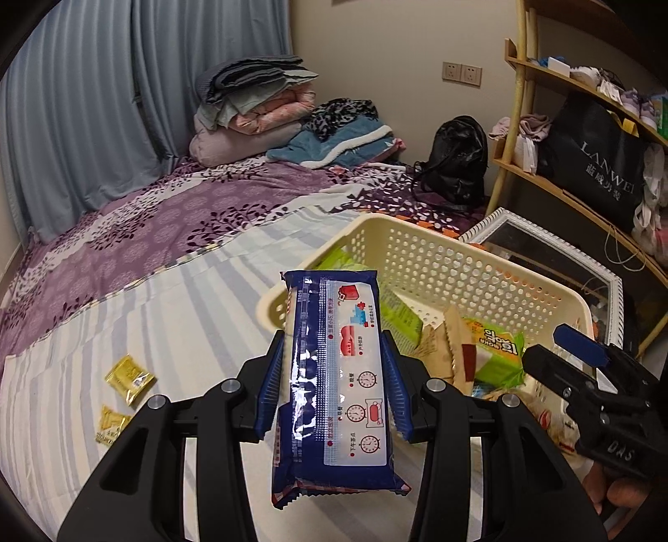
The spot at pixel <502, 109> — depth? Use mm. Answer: 643 mm
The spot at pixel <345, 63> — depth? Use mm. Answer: 1039 mm
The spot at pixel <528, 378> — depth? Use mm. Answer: 145 mm
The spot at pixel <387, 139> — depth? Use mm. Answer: 1076 mm
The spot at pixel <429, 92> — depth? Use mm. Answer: 831 mm
